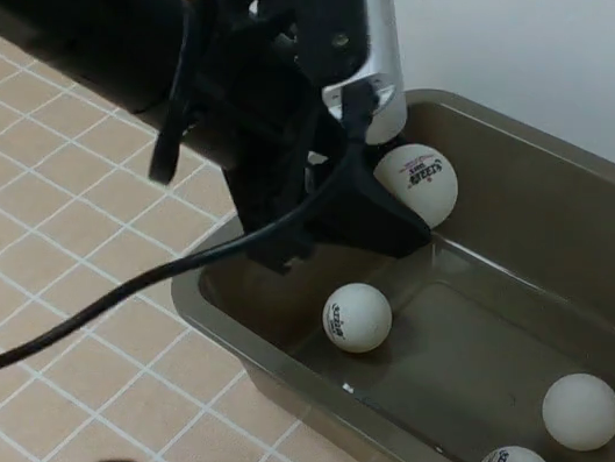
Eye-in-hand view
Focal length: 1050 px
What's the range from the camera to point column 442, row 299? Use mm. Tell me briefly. The distance between the lens and point column 442, row 299 is 639 mm.
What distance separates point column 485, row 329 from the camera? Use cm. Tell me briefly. Point column 485, row 329 has a depth from the camera of 62.0 cm.
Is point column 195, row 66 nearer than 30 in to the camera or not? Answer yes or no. yes
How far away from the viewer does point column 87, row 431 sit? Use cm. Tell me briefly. Along the camera's viewing axis, point column 87, row 431 is 58.6 cm out.
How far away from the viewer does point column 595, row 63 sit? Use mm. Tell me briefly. The estimated depth of point column 595, row 63 from the camera is 559 mm.
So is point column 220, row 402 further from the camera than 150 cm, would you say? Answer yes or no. no
